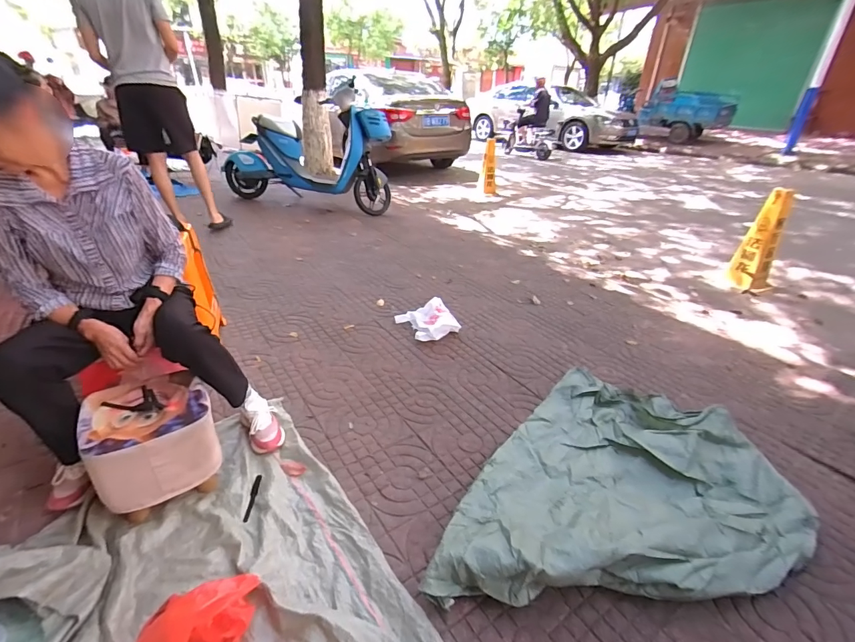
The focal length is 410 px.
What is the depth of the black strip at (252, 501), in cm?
106.9
